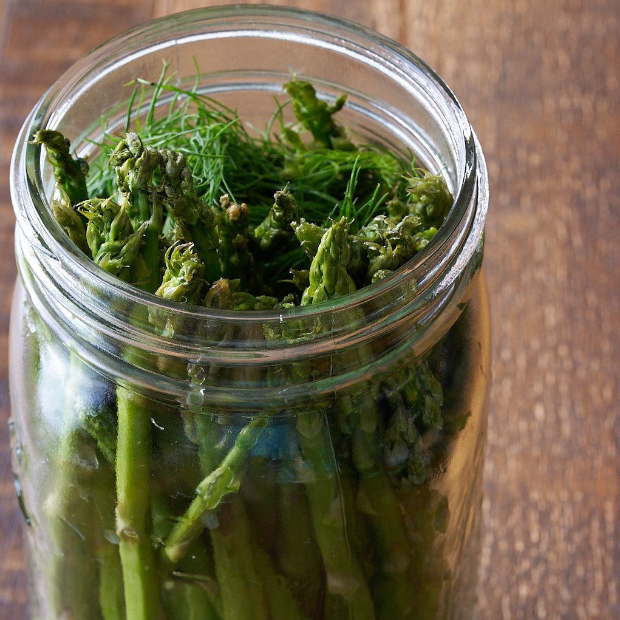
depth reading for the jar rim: 32.5 cm
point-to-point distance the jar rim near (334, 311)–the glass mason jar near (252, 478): 3.7 cm
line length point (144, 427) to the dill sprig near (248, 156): 6.3 cm
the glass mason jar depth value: 34.5 cm
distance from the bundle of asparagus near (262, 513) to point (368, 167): 7.3 cm
